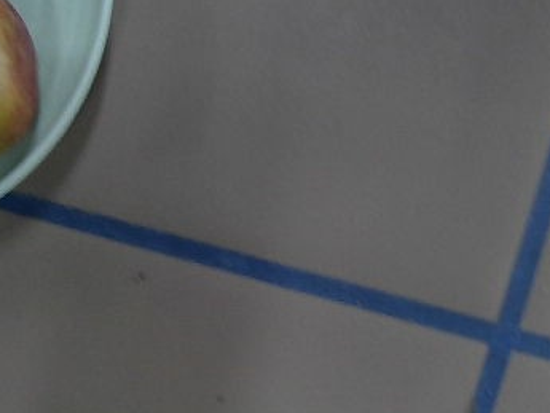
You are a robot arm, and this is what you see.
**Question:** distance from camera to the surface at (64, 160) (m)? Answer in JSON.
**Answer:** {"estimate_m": 0.324}

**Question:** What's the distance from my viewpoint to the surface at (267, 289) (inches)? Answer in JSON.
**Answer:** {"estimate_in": 12.6}

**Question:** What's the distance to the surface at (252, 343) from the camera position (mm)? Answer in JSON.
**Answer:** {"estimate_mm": 319}

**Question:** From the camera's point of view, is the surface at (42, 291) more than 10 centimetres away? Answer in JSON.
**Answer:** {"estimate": true}

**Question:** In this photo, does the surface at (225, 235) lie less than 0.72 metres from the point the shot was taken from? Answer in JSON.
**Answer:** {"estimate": true}

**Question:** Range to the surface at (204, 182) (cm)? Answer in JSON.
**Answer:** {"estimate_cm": 32.4}

